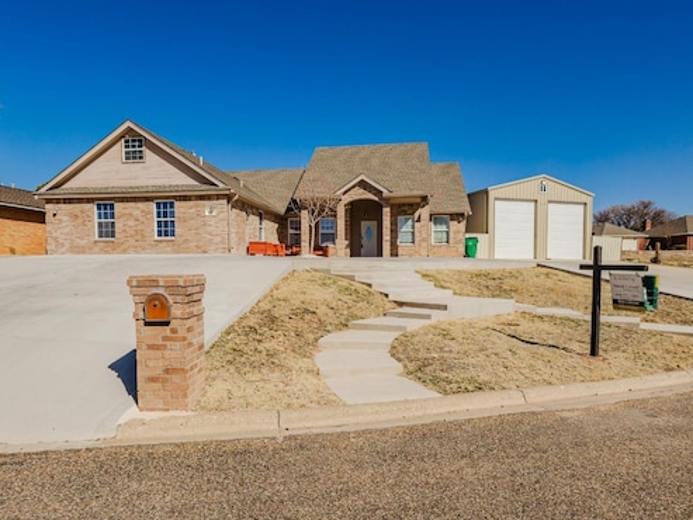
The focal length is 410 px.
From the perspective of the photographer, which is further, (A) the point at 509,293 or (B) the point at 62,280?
(A) the point at 509,293

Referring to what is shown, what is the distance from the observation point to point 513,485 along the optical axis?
8.92 feet

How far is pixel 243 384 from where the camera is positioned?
15.7 feet

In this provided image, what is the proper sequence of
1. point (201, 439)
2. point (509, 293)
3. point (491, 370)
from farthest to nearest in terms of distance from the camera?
point (509, 293), point (491, 370), point (201, 439)

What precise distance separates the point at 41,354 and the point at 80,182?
1802 centimetres

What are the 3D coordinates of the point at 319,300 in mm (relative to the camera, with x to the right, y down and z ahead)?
(-549, 873, 8996)

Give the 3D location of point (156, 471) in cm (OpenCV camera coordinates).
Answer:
(-139, 157, 316)

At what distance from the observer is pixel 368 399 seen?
14.5ft

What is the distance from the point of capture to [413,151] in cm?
2500

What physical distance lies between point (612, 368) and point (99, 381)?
6.44 meters

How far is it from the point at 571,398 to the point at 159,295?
4.62 metres

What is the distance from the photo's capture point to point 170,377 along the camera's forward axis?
4.14m

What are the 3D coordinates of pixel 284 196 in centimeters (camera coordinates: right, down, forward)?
(-357, -378, 2478)

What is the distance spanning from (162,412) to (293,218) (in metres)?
20.2

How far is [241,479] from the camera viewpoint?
2973mm

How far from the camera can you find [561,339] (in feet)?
23.1

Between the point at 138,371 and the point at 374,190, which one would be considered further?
the point at 374,190

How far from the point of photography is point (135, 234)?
19.6 meters

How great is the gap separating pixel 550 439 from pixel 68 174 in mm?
22978

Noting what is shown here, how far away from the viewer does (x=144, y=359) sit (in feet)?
13.7

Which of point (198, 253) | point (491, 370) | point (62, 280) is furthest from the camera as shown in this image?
point (198, 253)

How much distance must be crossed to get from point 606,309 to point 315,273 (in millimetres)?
8134

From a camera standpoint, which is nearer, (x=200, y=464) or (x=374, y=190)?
(x=200, y=464)
